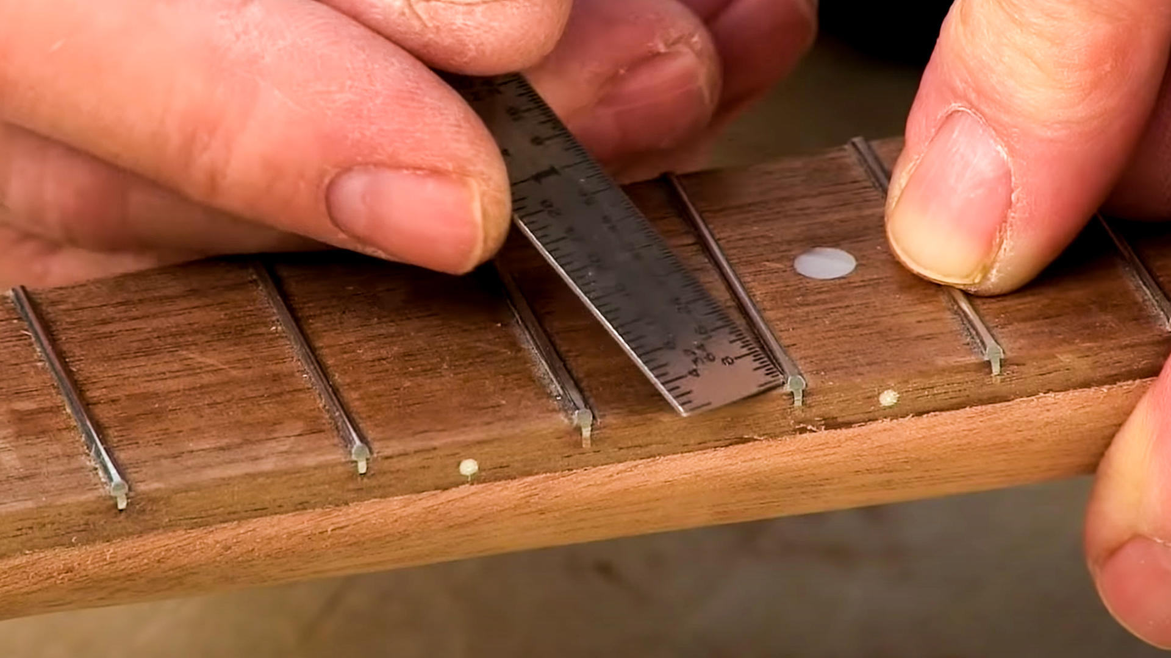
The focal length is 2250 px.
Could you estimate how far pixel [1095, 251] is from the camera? Roughly 28.7 cm
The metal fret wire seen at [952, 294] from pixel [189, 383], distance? Roughly 9.4 cm
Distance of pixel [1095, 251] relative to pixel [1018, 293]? Roughly 1.5 cm
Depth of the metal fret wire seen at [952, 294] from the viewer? Roughly 27.9 cm
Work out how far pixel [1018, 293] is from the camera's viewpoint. Roughly 27.9 cm
